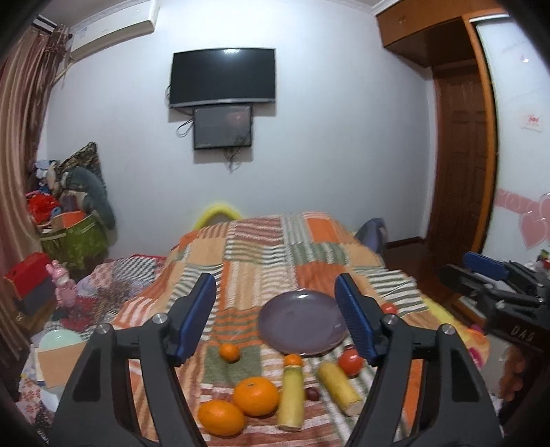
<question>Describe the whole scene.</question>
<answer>A black two-fingered gripper reaches over a patchwork-patterned cover where a round grey plate lies among orange, red and yellow-green produce-like items. Behind it, two dark screens hang on a pale wall, with piled belongings and a curtain on the left and a brown wooden door on the right. Another piece of black equipment, with a hand by it, comes in from the right edge.</answer>
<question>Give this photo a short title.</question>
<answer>Gripper over a bedroom spread</answer>
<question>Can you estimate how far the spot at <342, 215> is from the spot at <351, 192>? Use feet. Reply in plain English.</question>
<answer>Close to 0.7 feet.</answer>
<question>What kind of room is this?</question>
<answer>A lived-in bedroom</answer>
